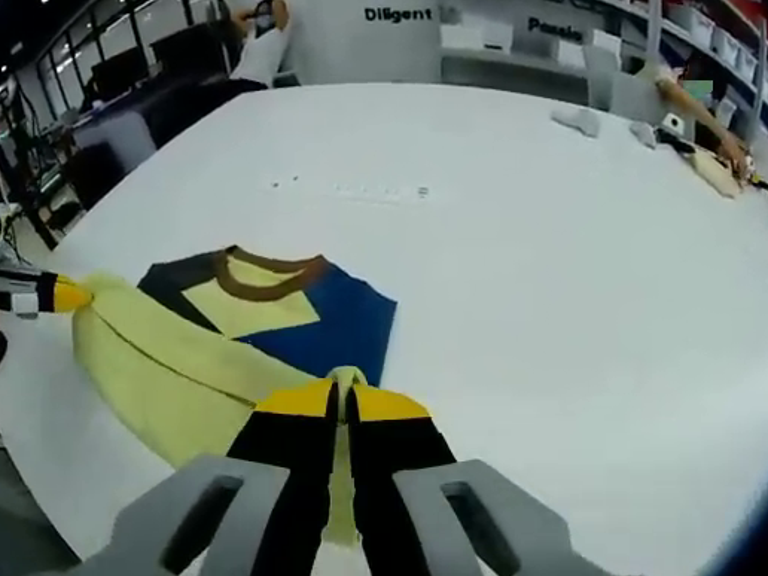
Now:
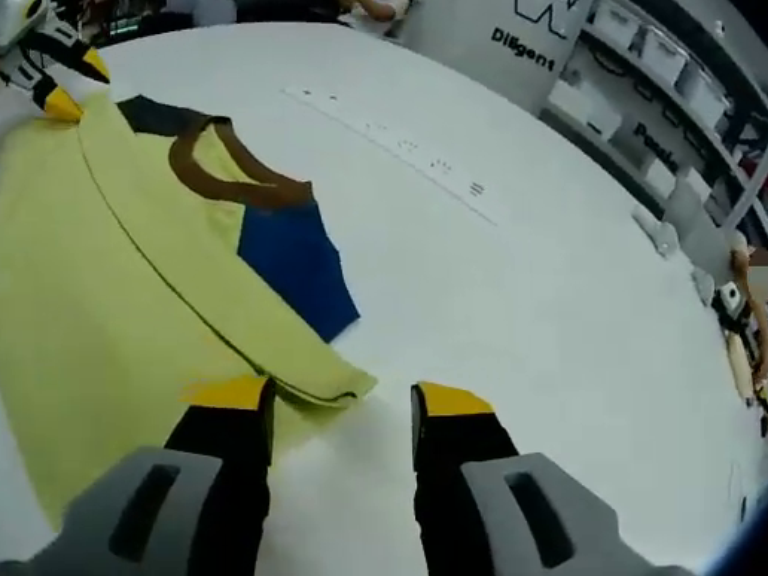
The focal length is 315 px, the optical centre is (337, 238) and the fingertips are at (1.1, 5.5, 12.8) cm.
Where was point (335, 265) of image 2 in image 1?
[369, 290]
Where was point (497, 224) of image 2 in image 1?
[460, 205]
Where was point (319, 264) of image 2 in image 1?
[360, 296]
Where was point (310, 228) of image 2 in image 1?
[341, 279]
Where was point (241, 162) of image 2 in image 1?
[272, 268]
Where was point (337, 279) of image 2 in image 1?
[374, 298]
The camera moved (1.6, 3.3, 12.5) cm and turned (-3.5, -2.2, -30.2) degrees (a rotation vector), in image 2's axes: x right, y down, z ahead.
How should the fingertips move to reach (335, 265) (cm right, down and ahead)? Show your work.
In image 1: (369, 290)
Lens distortion: too large to triangulate
Depth by eye ≈ 17.7 cm
Right of the camera = (x - centre x) × depth / focal length = (335 - 337) × 17.7 / 315 = -0.1 cm
Down from the camera = (y - centre y) × depth / focal length = (265 - 238) × 17.7 / 315 = 1.5 cm
Offset = (right, down, depth) - fingertips = (-0.1, 1.5, 17.7) - (1.1, 5.5, 12.8) = (-1.2, -4.0, 4.9) cm
If I closed now, would that point be between the fingertips? no
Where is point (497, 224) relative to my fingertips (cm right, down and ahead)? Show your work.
In image 1: (460, 205)
Lens distortion: too large to triangulate
Depth by eye ≈ 25.8 cm
Right of the camera ≈ 14.5 cm
Down from the camera ≈ -1.3 cm
Offset = (right, down, depth) - fingertips = (14.5, -1.3, 25.8) - (1.1, 5.5, 12.8) = (13.4, -6.8, 13.0) cm
If I closed now, would that point be between the fingertips? no
